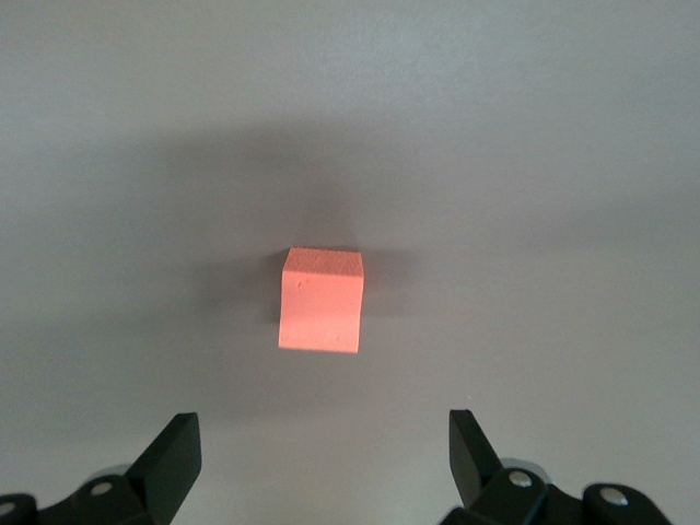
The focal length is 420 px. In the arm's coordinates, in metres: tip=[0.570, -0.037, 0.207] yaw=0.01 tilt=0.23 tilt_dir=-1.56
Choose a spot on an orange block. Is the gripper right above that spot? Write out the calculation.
Orange block: pixel (322, 279)
Spot straight below the gripper: (335, 266)
Offset right in the picture ≈ -0.010 m
Offset up in the picture ≈ -0.006 m
Picture right, in the arm's axes = (cos(yaw), sin(yaw)) = (cos(0.01), sin(0.01)) = (1.000, 0.010)
Picture up, in the arm's axes = (-sin(yaw), cos(yaw)) = (-0.010, 1.000)
Move = offset right * picture right + offset up * picture up = -0.010 * (1.000, 0.010) + (-0.006) * (-0.010, 1.000) = (-0.010, -0.006) m
New position = tip + move = (0.570, -0.037) + (-0.010, -0.006) = (0.560, -0.043) m
Length of the move = sqrt((-0.010)^2 + (-0.006)^2) = 0.012 m
Lined up (within 0.02 m)? 0.012 < 0.02, so yes
